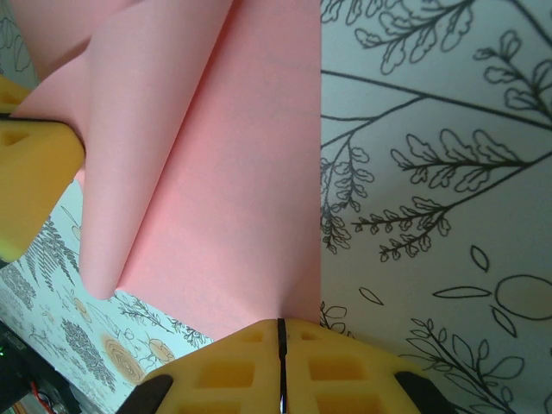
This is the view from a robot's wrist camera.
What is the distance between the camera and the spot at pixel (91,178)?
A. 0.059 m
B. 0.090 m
B. 0.090 m
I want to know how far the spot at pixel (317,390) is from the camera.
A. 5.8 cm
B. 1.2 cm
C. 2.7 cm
A. 5.8 cm
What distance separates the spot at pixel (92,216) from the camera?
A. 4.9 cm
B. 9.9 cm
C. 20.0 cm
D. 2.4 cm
B. 9.9 cm
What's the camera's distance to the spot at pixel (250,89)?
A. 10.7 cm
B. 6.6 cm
B. 6.6 cm
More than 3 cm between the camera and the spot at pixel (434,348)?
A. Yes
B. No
A. Yes
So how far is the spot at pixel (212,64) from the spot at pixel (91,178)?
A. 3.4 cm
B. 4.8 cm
B. 4.8 cm
